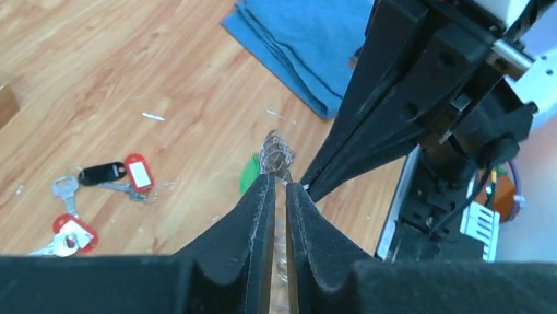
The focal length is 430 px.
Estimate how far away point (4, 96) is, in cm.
43.9
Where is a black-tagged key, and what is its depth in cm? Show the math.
Location: (92, 176)
Edges: (78, 179), (126, 169)
Size in pixels = sqrt((126 - 78)^2 + (179 - 169)^2) = 49 px
Physical size ≈ 4.8 cm
Distance = focal length * physical size / size in pixels = 430 * 4.8 / 49 = 42.1 cm
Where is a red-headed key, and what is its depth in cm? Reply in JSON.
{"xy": [135, 163], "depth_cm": 46.0}
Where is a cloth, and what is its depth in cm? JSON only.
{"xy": [300, 23], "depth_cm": 61.6}
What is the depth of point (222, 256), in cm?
7.8
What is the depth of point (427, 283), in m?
0.033
